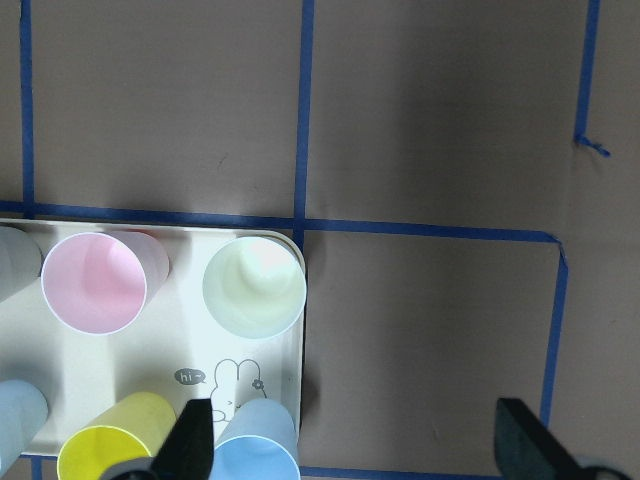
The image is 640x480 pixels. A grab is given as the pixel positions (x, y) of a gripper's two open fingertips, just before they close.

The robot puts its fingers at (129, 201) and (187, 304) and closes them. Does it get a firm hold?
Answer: No

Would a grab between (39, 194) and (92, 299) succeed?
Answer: No

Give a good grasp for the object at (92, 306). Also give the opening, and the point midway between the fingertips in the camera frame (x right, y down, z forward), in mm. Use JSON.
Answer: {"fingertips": [[96, 221], [148, 319]], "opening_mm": 90, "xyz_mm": [-163, 24, 380]}

